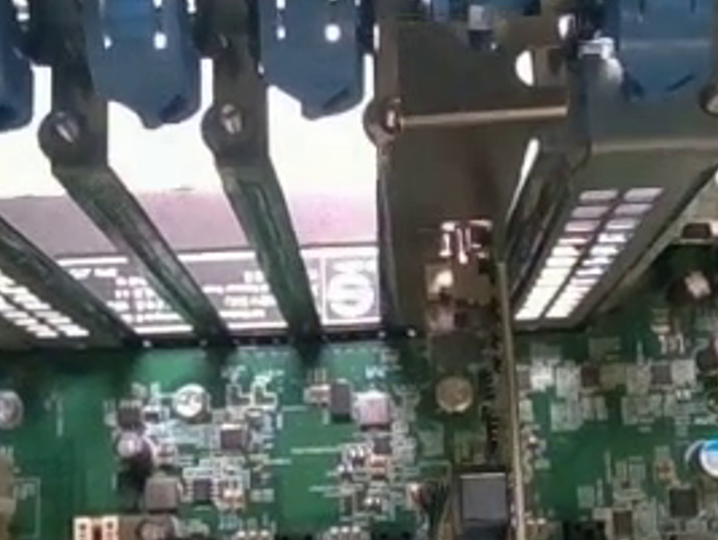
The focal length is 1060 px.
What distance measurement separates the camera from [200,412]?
23.4 cm

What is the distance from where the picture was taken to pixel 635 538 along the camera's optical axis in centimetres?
22.5

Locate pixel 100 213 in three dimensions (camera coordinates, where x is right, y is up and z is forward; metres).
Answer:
(-0.036, 0.008, 0.151)

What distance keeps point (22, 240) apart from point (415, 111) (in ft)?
0.222

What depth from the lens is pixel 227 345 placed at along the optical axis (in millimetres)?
238

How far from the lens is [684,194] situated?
151 mm

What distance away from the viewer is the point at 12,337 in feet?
0.729

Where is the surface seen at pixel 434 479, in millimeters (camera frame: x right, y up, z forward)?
(17, -46, 229)

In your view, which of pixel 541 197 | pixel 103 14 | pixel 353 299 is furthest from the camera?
pixel 353 299

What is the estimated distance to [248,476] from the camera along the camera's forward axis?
0.757ft

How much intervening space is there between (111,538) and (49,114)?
0.368ft

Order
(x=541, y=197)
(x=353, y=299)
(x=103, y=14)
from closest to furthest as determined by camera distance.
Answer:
(x=103, y=14)
(x=541, y=197)
(x=353, y=299)

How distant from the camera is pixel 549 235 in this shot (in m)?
0.164

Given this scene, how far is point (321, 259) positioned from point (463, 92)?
0.105 metres

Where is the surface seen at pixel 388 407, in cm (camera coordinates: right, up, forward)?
(0.7, -3.1, 23.3)

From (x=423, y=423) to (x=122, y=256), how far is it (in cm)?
8.6

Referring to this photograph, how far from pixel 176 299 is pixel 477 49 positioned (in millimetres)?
90

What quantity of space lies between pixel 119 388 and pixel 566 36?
5.49 inches

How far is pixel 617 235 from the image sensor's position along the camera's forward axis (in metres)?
0.168

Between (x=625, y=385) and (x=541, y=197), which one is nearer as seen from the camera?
(x=541, y=197)

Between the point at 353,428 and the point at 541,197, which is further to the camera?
the point at 353,428

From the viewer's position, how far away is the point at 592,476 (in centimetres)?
22.9

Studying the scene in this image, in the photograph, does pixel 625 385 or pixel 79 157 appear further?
pixel 625 385
